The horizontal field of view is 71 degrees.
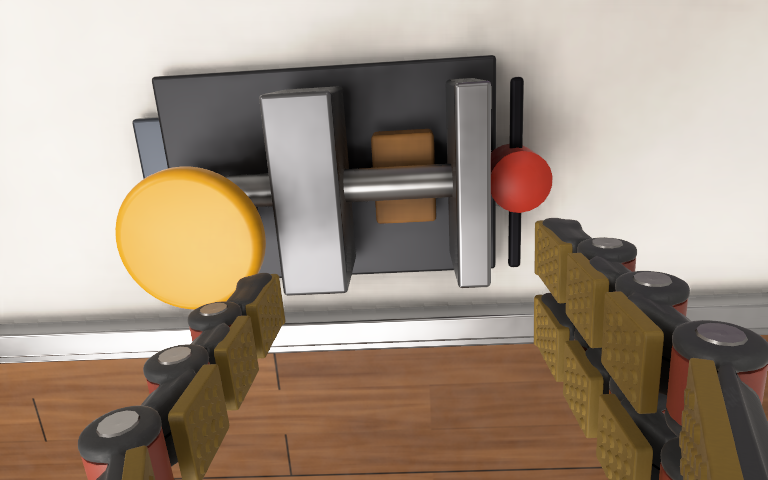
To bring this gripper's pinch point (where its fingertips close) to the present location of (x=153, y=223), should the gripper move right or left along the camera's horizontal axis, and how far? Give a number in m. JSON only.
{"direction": "left", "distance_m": 0.098}

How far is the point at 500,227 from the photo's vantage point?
296 millimetres

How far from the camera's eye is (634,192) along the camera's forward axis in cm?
28.8

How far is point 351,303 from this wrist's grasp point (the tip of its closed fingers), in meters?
0.15

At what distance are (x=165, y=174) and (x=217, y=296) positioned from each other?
5.3cm

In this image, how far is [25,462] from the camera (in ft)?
4.67

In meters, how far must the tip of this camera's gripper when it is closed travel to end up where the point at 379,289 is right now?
0.14

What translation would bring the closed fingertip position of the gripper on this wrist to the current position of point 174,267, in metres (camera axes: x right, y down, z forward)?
(-0.092, -0.011, 0.051)

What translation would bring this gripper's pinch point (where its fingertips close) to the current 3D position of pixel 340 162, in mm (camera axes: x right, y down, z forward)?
(-27, -57, 73)

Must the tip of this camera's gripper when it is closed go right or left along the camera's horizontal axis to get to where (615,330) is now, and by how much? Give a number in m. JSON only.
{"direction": "right", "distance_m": 0.041}

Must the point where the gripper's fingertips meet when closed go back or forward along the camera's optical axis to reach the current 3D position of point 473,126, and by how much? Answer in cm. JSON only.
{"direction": "forward", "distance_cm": 5.3}

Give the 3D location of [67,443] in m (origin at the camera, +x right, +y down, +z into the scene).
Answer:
(-0.822, 0.529, 1.399)

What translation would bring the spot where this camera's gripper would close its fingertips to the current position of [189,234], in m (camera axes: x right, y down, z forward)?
(-0.084, -0.024, 0.046)

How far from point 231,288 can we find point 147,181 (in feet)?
0.17

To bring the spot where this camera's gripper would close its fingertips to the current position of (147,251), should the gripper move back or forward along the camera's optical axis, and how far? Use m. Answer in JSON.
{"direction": "forward", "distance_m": 0.049}

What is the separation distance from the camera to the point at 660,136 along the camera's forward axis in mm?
278

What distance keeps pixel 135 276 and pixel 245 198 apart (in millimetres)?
57

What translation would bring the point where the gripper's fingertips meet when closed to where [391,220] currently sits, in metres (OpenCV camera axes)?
(-0.003, -0.032, 0.100)

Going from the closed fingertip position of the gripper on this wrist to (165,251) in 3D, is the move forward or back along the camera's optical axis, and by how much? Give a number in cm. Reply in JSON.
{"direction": "forward", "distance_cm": 4.9}

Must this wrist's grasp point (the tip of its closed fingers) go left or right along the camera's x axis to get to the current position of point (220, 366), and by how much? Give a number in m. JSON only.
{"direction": "left", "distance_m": 0.048}
